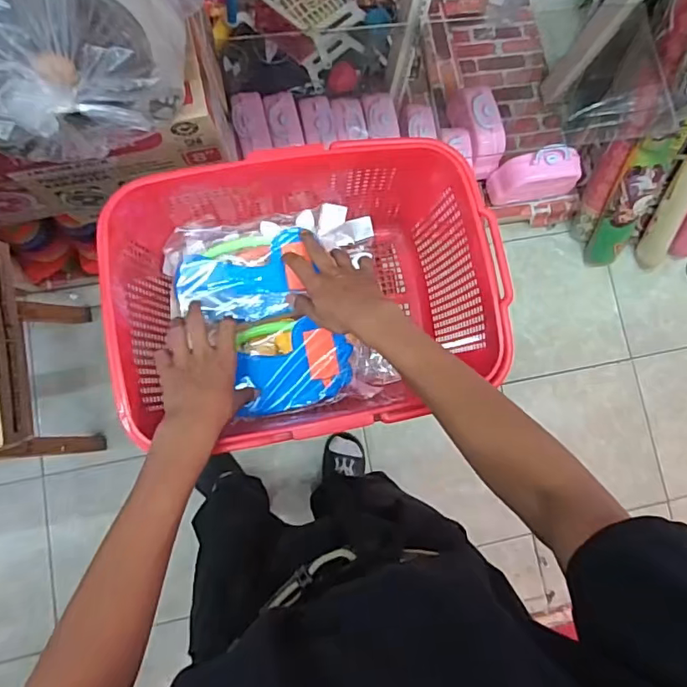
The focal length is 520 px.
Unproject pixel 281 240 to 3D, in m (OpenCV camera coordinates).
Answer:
(-0.074, -0.129, 0.636)

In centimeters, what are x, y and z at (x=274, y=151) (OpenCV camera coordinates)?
(-7.3, -20.9, 55.0)

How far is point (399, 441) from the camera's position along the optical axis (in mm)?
1312

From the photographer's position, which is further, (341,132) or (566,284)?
(566,284)

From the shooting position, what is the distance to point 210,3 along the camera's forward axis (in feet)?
4.159

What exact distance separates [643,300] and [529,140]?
0.565 metres

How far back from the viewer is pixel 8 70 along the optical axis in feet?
1.531

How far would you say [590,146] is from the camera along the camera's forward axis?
1.296 meters

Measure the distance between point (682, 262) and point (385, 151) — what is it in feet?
4.164

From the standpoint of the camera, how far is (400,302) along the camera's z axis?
0.750 metres

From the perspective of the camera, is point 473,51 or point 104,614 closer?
point 104,614

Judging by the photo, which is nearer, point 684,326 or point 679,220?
point 679,220

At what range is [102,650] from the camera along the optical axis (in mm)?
372

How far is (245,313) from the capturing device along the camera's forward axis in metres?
0.634

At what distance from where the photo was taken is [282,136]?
116.2cm

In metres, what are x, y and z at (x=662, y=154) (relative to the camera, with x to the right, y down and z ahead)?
(0.709, -0.421, 1.076)

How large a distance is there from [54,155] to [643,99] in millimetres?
1151

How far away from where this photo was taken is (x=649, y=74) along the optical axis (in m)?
1.032

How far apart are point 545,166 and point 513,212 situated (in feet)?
0.614

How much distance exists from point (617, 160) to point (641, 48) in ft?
0.804

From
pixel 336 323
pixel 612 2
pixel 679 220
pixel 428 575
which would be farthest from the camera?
pixel 679 220

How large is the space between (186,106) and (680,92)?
0.963m

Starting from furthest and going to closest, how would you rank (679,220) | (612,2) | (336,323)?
(679,220)
(612,2)
(336,323)
